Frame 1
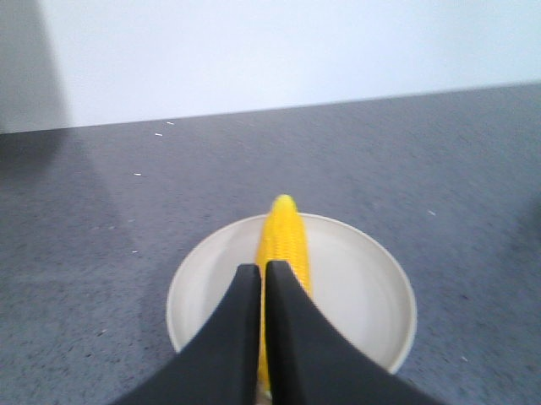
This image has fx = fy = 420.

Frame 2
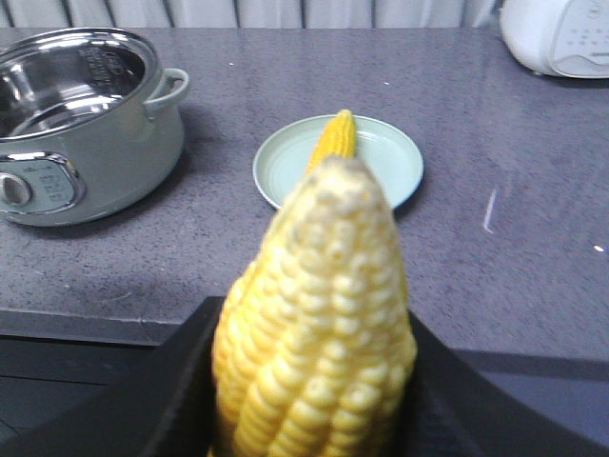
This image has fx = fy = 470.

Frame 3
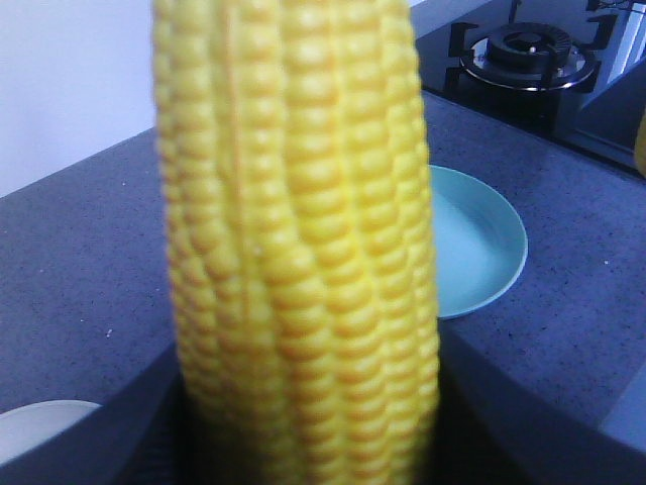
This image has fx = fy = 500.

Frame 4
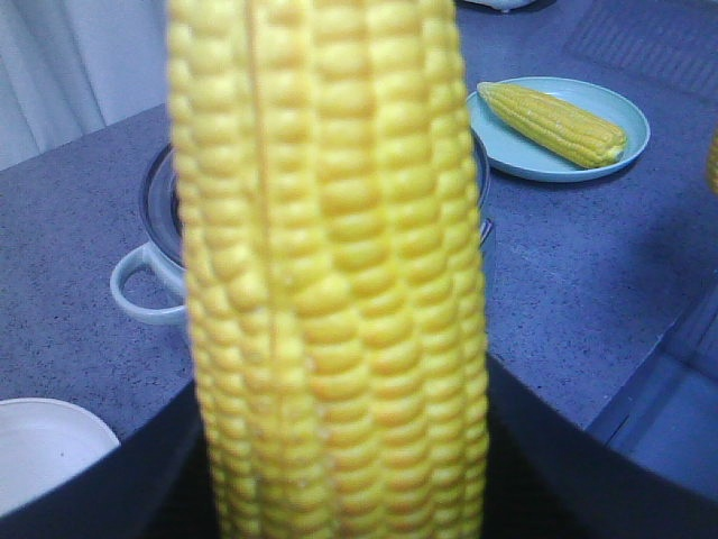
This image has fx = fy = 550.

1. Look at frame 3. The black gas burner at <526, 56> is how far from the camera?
About 70.7cm.
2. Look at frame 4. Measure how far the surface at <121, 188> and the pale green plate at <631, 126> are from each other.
Around 55.3cm.
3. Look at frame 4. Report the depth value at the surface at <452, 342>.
Around 8.4cm.
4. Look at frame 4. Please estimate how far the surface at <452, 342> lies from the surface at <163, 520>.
Just about 4.5cm.
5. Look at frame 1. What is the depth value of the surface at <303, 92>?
That's 66.7cm.
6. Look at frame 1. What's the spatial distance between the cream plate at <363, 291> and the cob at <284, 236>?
I'd say 8.0cm.
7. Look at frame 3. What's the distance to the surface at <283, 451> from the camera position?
The depth is 8.3cm.
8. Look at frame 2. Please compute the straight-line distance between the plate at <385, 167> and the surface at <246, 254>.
My estimate is 20.0cm.
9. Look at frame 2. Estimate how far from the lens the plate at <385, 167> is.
Around 56.7cm.
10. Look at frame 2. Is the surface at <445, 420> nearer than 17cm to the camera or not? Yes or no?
Yes.
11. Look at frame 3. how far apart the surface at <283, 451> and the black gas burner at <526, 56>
They're about 74.6cm apart.
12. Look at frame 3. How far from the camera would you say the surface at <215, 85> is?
The surface at <215, 85> sits about 7.1cm away.
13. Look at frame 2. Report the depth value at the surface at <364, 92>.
Roughly 70.8cm.
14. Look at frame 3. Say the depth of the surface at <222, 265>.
It's about 7.6cm away.
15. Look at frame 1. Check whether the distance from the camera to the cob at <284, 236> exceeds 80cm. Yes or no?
No.
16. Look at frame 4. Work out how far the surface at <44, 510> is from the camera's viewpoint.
Around 6.4cm.
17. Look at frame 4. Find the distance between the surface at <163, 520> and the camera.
The depth is 6.7cm.
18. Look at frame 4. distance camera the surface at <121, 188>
Close to 59.1cm.
